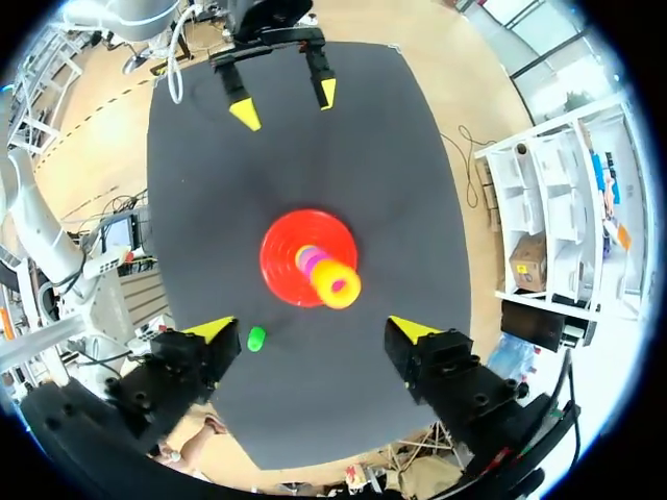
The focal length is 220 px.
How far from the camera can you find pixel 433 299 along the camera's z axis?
1.405 ft

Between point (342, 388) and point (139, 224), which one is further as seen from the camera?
point (139, 224)

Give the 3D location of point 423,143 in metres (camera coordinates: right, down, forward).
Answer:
(0.229, -0.223, 0.415)

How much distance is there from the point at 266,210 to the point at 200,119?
0.255 meters

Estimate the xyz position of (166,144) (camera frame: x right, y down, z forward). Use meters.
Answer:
(-0.328, -0.211, 0.349)

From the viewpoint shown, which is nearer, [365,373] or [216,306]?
[216,306]

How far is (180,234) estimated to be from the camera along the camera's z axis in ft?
1.190

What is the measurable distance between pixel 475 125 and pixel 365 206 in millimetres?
1654

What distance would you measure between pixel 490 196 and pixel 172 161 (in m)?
1.764

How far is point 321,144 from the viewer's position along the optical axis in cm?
39.0

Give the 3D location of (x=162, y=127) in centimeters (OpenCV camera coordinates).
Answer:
(-35.2, -25.8, 34.5)

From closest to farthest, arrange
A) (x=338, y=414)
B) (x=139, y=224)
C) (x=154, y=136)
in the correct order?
1. (x=154, y=136)
2. (x=338, y=414)
3. (x=139, y=224)

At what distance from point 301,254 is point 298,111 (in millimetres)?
285

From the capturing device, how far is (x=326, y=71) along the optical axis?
0.197 metres

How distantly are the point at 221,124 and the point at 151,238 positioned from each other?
2.285 feet

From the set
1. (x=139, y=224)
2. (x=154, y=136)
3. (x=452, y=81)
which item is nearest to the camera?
(x=154, y=136)

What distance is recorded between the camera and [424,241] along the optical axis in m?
0.421

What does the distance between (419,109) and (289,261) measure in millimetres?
451

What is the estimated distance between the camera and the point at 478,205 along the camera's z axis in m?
1.235

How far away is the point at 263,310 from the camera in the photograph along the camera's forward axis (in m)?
0.386

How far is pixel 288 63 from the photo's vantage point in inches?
14.68

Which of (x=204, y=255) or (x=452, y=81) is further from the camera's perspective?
(x=452, y=81)

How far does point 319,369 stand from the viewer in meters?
0.402
